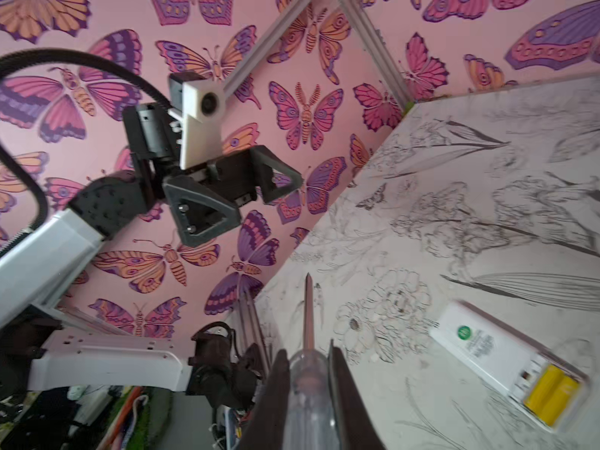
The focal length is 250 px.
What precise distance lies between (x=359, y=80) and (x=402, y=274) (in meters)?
0.556

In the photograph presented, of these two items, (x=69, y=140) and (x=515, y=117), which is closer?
(x=515, y=117)

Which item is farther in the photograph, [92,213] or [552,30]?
[552,30]

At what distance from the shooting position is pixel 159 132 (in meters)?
0.303

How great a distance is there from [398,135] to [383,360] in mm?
539

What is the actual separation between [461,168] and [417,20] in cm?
35.5

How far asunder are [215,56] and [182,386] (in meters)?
0.641

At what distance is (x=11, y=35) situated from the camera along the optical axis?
49.4 centimetres

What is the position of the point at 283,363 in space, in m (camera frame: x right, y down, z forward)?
(-0.005, 0.042, 0.083)

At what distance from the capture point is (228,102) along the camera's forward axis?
0.631 metres

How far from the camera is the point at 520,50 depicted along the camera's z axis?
0.452 meters

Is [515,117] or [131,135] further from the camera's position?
[515,117]

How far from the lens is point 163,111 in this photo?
0.958 ft

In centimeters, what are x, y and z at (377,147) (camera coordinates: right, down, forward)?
(24.7, -23.0, 79.3)

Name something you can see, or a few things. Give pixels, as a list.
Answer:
- screwdriver [309, 312]

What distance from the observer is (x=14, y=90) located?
1.690 ft

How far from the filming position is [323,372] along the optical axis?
80 millimetres

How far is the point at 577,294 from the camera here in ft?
0.827
